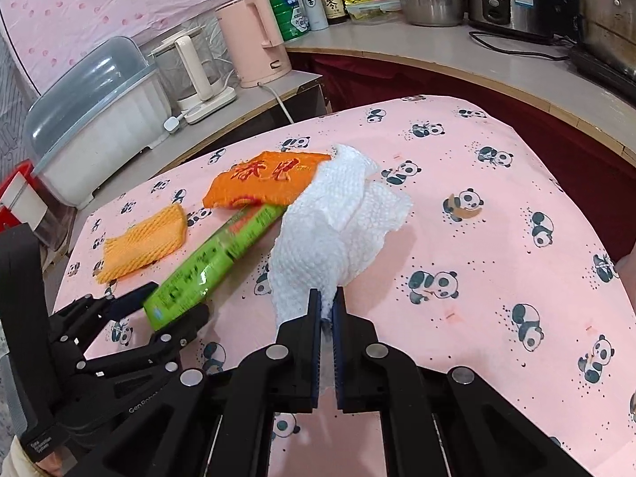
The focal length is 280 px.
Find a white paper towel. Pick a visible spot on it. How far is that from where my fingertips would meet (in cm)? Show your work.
Where the fingertips would meet: at (329, 306), depth ≈ 12.9 cm
White paper towel: at (334, 229), depth ≈ 13.1 cm
Ahead = object depth - fingertip depth = 13.1 - 12.9 = 0.2 cm
Right of the fingertips ≈ 0.2 cm
Down from the fingertips ≈ -3.7 cm
Straight-line distance = √(ahead² + right² + down²) = √(0.2² + 0.2² + (-3.7)²) = 3.7 cm
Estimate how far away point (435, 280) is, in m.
0.176
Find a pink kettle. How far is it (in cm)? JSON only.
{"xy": [247, 22], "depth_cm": 49.3}
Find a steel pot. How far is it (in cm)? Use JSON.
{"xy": [430, 3], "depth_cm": 47.5}
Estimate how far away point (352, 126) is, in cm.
31.4
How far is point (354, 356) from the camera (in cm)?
7.6
